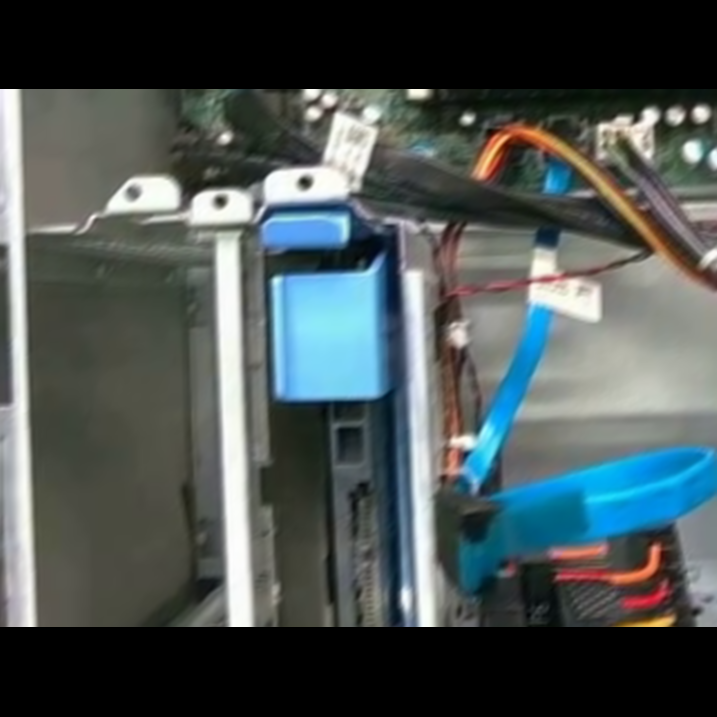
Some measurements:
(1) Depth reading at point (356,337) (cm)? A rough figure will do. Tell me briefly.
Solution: Point (356,337) sits about 18 centimetres away.
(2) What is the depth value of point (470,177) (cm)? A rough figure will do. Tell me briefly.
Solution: Around 25 centimetres.
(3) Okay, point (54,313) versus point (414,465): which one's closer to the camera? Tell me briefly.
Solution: Should be point (414,465).
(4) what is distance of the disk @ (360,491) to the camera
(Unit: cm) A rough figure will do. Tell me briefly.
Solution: It's 19 centimetres away.
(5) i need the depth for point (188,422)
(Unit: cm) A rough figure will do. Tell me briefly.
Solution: That's 35 centimetres.
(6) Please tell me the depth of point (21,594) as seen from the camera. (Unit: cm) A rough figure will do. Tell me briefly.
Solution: 19 centimetres from the camera.
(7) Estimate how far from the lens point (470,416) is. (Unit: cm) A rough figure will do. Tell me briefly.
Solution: The depth is 32 centimetres.
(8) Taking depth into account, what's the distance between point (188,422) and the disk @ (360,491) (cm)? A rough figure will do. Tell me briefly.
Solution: Looks like 17 centimetres.
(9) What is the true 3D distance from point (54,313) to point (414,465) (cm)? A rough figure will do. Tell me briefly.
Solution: Straight line: 11 centimetres.
